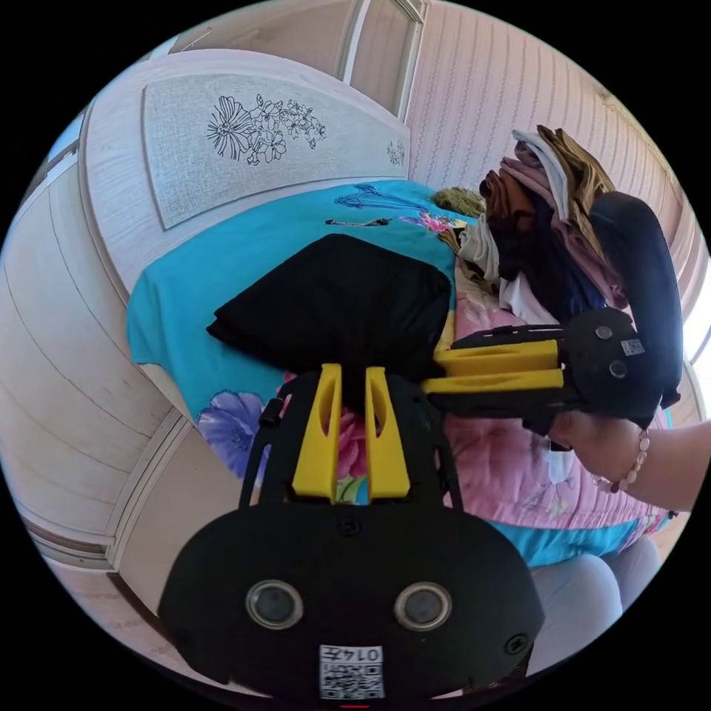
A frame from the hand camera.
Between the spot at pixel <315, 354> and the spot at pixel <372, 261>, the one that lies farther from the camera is the spot at pixel <372, 261>.
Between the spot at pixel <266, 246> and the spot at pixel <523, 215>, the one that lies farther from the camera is the spot at pixel <266, 246>.
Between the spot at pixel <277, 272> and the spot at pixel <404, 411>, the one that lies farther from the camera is the spot at pixel <277, 272>.
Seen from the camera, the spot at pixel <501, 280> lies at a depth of 29.2 centimeters.
